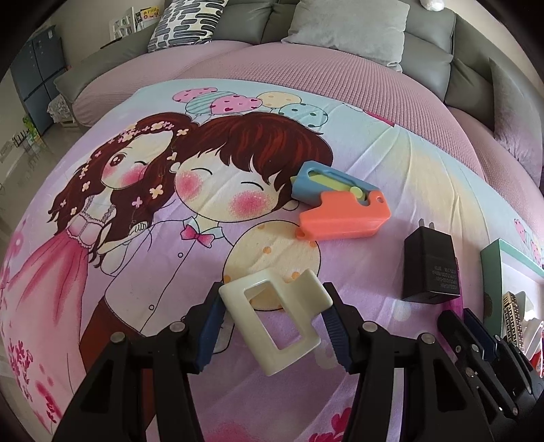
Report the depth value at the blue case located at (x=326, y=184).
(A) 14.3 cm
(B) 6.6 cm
A
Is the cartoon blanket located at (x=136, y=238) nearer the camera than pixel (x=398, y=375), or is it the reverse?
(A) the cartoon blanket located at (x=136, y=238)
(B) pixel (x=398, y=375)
B
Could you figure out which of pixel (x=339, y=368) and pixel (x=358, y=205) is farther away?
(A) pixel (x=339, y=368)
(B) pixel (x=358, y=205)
B
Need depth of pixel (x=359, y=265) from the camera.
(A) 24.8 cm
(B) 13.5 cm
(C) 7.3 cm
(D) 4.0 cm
B
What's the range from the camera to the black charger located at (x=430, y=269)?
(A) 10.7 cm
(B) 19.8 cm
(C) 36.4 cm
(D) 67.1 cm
A
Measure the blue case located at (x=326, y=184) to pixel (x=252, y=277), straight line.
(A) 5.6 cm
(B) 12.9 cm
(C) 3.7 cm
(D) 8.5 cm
D
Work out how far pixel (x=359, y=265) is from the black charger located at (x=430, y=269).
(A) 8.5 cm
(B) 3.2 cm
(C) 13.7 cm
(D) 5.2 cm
D
